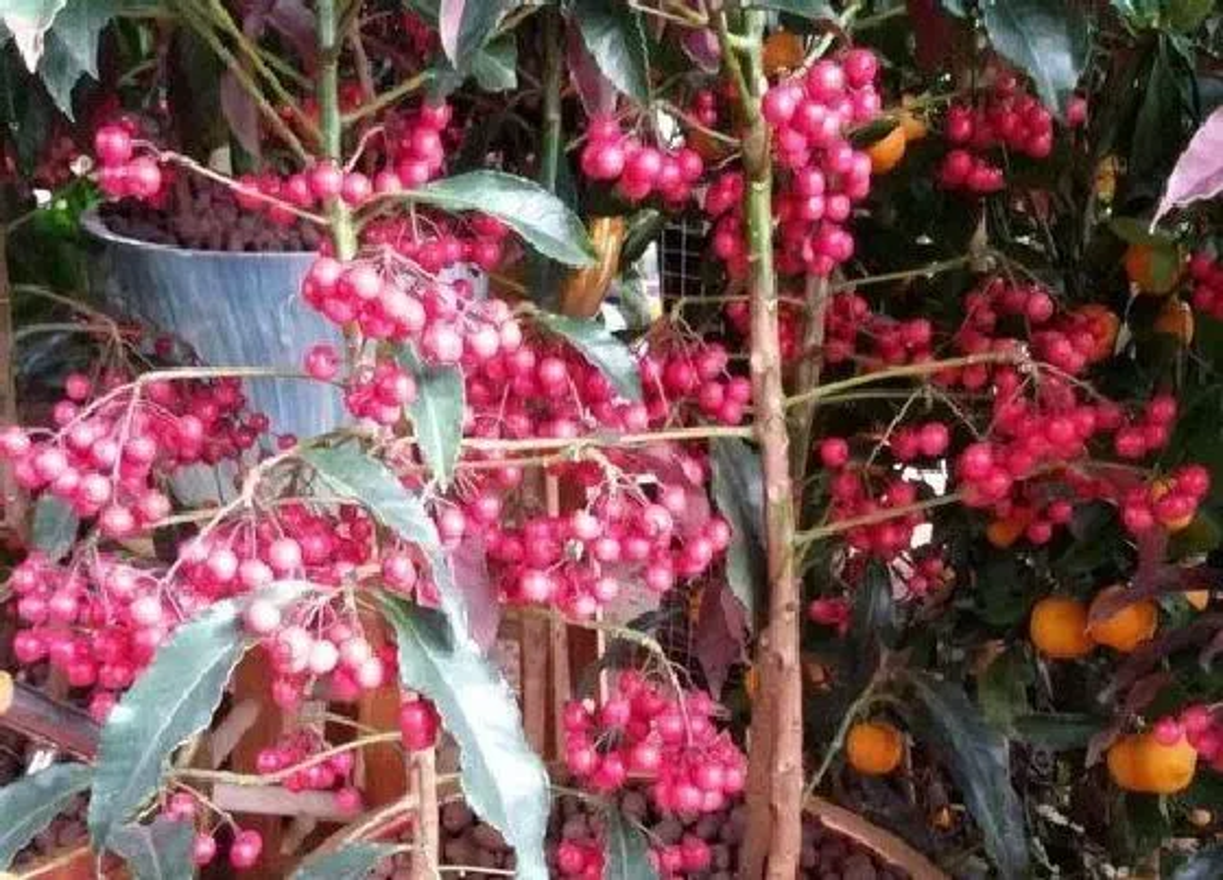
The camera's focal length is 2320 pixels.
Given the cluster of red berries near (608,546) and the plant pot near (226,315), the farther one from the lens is the plant pot.
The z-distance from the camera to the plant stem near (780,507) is 72 centimetres.
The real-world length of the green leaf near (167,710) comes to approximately 8 centimetres.
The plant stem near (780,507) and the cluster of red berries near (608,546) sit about 8 centimetres from each other.
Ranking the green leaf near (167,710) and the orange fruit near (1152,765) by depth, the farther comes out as the orange fruit.
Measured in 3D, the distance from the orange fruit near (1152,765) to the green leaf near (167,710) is 34 centimetres.
